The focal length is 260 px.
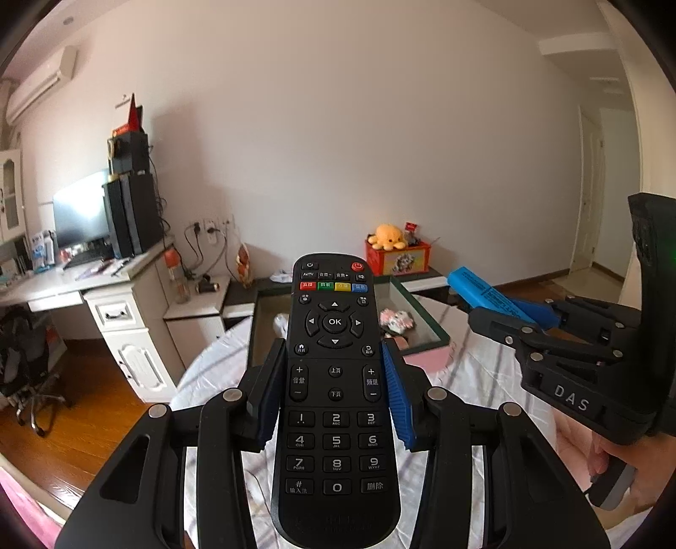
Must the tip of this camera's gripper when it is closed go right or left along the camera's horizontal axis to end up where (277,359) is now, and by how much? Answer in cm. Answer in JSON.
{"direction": "left", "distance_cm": 2.1}

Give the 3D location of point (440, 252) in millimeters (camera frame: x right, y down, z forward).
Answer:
(731, -166, 1632)

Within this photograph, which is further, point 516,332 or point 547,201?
point 547,201

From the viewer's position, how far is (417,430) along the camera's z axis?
0.207 ft

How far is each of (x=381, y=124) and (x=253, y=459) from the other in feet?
4.95

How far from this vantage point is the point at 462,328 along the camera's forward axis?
425 millimetres

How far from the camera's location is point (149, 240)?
0.99 meters

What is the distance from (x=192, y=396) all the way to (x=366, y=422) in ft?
1.07

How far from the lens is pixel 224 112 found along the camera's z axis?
1053mm

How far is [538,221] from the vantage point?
1.75m

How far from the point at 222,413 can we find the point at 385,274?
1335 mm

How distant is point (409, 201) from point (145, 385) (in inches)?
68.98

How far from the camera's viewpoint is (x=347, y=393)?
0.09 metres

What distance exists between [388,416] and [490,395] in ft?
0.96

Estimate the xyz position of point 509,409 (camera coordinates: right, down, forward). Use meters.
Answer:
(0.056, 0.042, 0.060)

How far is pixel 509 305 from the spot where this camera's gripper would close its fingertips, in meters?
0.12

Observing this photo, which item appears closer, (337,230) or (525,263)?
(337,230)

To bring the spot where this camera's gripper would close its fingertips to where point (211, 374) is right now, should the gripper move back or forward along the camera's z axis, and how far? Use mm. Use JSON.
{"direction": "forward", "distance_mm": 218}

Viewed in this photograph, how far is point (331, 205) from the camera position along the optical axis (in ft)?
4.48

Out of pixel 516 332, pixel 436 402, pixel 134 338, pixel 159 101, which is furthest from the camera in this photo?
pixel 159 101

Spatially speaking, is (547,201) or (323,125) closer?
(323,125)

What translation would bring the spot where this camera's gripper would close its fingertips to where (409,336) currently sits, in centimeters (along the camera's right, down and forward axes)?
(13.1, 6.4, 28.6)

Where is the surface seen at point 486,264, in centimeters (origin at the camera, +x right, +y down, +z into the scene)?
(120.2, -9.8, 176.5)

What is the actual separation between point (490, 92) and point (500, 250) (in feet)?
4.07

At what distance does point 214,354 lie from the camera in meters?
0.39

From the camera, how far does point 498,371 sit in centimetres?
31.6

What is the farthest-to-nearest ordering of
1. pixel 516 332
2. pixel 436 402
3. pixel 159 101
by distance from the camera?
pixel 159 101, pixel 516 332, pixel 436 402
